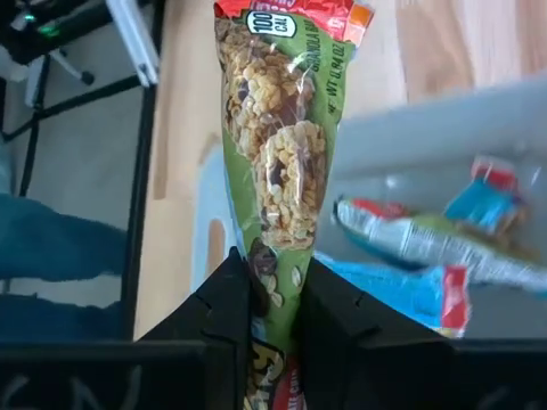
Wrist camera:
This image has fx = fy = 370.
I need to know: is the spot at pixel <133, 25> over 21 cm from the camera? Yes.
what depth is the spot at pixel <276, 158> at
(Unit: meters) In this image, the depth of the spot at pixel <276, 158> is roughly 0.083 m.
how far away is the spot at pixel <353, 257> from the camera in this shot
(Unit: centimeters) The spot at pixel <353, 257> sits 24.3 cm from the camera.
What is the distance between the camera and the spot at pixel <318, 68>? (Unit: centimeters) Looking through the camera, the spot at pixel <318, 68> is about 8.6 cm away.
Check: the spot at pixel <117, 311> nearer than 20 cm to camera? No.
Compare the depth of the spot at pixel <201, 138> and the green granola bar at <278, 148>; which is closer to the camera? Of the spot at pixel <201, 138> and the green granola bar at <278, 148>, the lower depth value goes to the green granola bar at <278, 148>.
